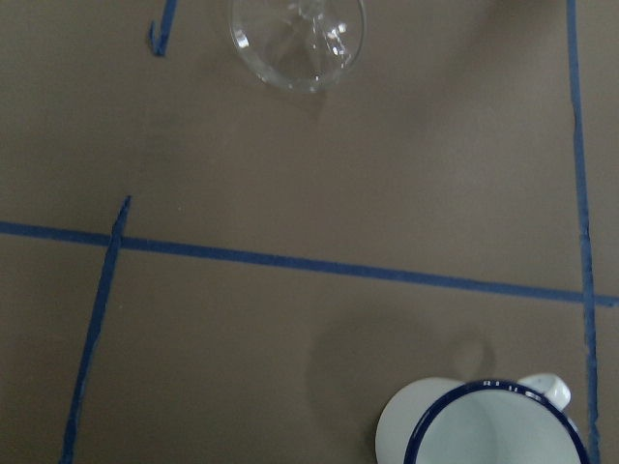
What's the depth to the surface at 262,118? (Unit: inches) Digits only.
15

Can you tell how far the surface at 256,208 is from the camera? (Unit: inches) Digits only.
15

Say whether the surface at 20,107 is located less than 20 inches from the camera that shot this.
yes

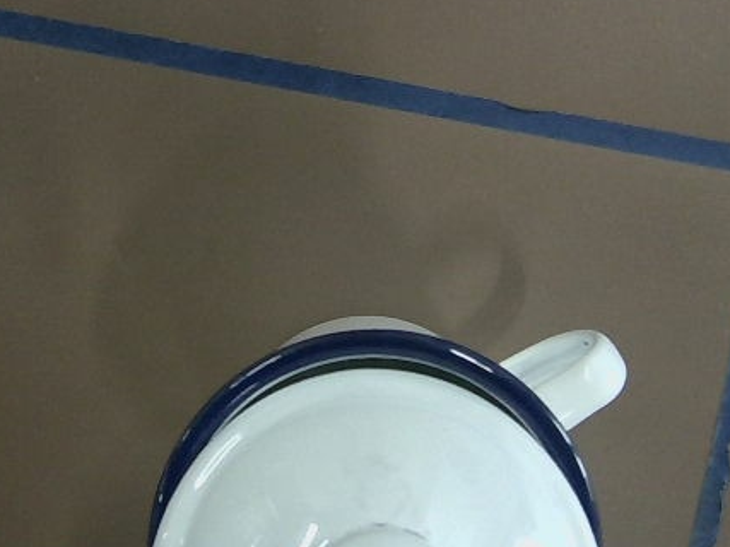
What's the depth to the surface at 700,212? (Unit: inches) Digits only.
11

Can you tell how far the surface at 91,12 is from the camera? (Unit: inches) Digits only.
11

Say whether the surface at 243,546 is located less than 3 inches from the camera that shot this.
no

